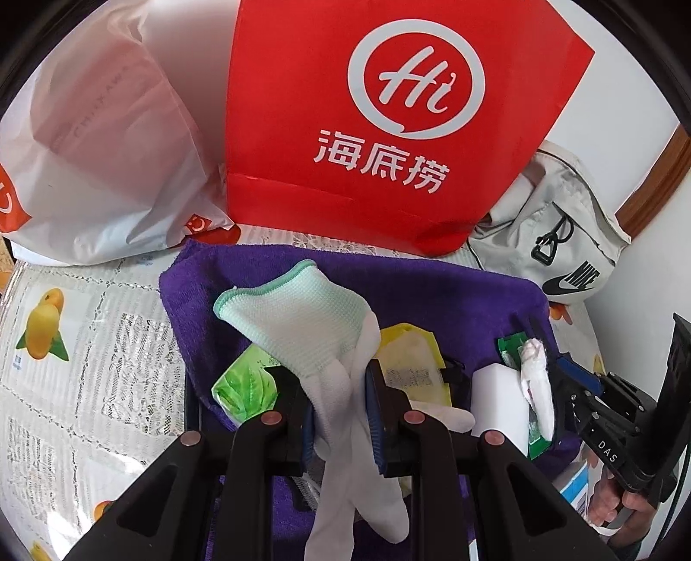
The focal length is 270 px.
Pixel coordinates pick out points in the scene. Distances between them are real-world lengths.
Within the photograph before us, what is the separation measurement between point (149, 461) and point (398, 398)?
154 millimetres

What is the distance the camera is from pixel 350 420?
4.27 inches

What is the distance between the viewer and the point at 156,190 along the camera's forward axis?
0.138 meters

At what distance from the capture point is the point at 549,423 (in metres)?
0.151

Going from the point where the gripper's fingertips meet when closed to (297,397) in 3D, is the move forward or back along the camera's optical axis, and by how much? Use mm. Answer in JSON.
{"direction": "back", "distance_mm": 39}

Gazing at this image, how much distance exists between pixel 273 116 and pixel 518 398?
10.60 inches

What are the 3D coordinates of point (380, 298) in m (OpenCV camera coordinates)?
(0.030, -0.001, 0.204)

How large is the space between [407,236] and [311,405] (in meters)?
0.179

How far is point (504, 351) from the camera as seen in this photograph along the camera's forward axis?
0.217m

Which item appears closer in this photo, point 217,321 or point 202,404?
point 202,404

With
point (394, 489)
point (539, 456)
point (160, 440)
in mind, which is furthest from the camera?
point (539, 456)

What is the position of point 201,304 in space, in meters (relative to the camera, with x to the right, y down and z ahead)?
(-0.079, 0.003, 0.136)

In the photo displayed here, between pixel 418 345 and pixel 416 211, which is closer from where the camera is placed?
pixel 418 345

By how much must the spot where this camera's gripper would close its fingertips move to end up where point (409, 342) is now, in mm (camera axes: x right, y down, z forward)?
(41, -9, 24)

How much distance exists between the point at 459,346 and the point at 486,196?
0.132 meters

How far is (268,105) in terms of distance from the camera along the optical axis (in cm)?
12.7

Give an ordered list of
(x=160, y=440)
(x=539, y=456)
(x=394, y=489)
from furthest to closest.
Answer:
(x=539, y=456) → (x=160, y=440) → (x=394, y=489)

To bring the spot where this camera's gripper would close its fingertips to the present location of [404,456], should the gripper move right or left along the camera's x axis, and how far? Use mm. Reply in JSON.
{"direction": "right", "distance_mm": 18}

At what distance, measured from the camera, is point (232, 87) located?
0.113m

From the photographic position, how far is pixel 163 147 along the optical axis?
0.123 metres

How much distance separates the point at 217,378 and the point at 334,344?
68mm

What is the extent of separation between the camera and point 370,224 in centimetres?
21.5

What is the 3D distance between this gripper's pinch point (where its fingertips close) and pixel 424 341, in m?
0.060

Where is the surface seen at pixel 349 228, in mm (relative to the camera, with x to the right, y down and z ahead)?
(7, -61, 219)

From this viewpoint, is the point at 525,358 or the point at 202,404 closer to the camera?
the point at 202,404

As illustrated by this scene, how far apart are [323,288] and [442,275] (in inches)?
4.44

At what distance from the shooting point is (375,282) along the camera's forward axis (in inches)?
7.65
